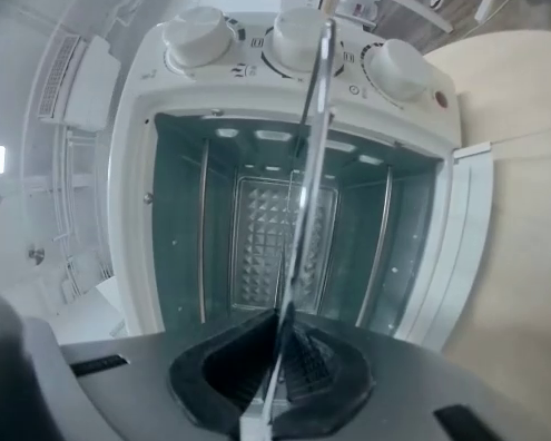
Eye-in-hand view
the spot at (285, 77) camera range: 79 millimeters
the spot at (153, 126) distance to camera: 90 millimeters
straight-line distance the spot at (373, 296) to the spot at (189, 274): 202 millimeters
depth reading for the spot at (238, 194): 339 millimeters
depth to the spot at (373, 296): 164 millimeters
the spot at (238, 194) distance from the spot at (324, 275): 254 millimeters
closest to lens, the spot at (158, 214) or the spot at (324, 275): the spot at (158, 214)
